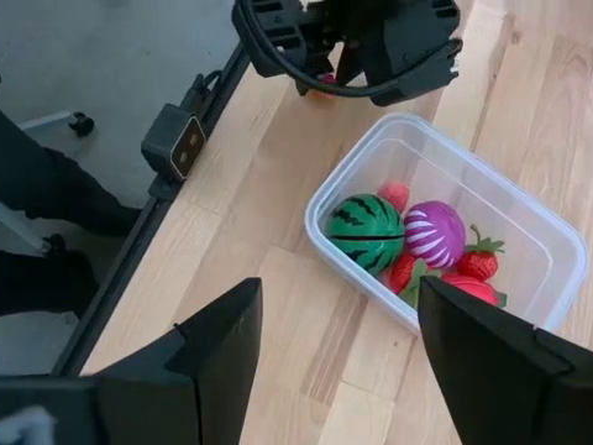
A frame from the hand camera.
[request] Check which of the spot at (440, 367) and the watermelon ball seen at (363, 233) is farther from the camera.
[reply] watermelon ball seen at (363, 233)
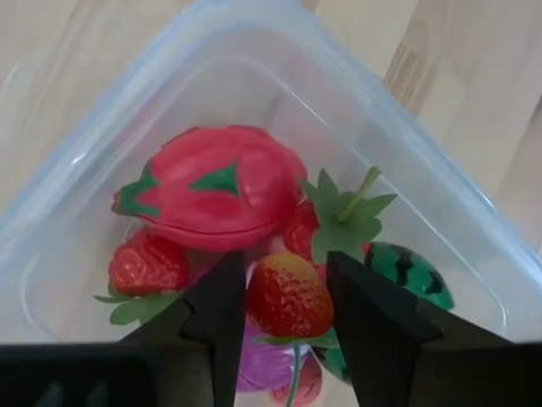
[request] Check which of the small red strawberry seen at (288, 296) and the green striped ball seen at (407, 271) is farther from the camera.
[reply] green striped ball
